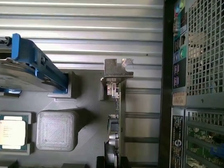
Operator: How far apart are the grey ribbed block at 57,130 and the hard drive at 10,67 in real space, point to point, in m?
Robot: about 0.056 metres
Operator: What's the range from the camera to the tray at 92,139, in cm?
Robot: about 25.2 centimetres
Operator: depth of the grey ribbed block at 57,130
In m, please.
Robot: about 0.113 metres
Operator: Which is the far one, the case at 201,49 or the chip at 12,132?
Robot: the chip
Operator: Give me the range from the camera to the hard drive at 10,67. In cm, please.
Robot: about 11.5 centimetres
